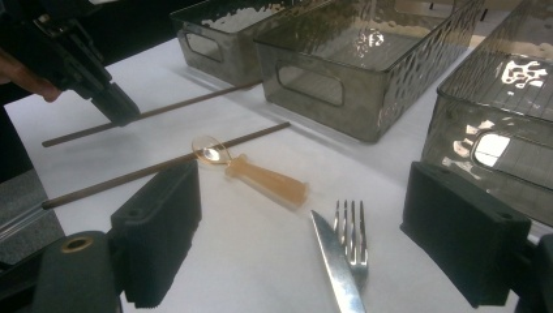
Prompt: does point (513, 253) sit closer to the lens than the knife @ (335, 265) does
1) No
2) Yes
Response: 2)

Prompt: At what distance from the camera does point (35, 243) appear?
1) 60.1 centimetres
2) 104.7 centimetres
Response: 2)

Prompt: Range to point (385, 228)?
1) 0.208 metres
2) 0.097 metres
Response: 1)

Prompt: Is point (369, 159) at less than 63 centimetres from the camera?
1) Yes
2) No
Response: 1)

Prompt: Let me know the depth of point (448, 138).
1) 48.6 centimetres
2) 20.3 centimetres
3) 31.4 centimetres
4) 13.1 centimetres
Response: 2)

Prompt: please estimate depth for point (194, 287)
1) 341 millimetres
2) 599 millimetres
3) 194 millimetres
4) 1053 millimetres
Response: 3)

